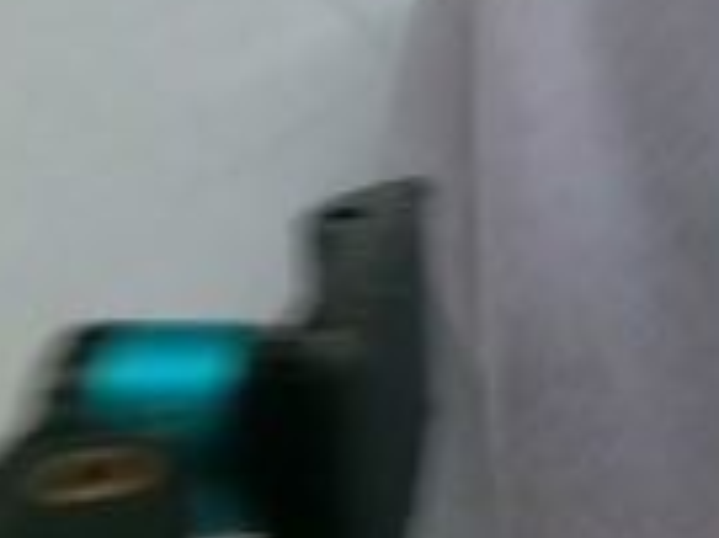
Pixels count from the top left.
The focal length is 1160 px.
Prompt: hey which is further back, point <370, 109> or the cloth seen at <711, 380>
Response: point <370, 109>

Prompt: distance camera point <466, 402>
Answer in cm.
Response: 11.6 cm

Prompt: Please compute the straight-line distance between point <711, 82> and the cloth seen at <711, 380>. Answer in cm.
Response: 2.5 cm

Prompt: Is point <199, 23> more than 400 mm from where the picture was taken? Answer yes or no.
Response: no

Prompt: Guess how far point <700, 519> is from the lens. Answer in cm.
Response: 8.7 cm

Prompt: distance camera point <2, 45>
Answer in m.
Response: 0.167 m

